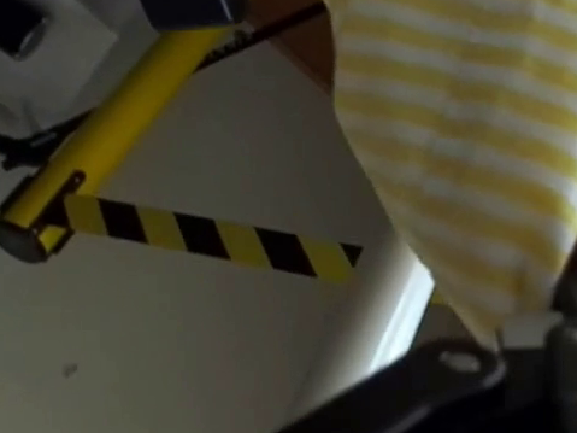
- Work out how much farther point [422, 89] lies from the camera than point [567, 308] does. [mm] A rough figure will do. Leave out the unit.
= 29
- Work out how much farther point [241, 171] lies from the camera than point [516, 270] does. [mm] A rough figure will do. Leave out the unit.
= 1801
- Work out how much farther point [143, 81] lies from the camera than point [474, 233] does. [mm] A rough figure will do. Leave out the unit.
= 1042
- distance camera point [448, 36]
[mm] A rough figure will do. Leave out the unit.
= 167
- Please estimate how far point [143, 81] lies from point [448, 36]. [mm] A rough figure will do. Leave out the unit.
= 1067
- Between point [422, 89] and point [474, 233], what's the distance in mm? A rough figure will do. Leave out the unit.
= 30
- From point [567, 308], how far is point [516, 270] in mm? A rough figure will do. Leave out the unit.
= 17
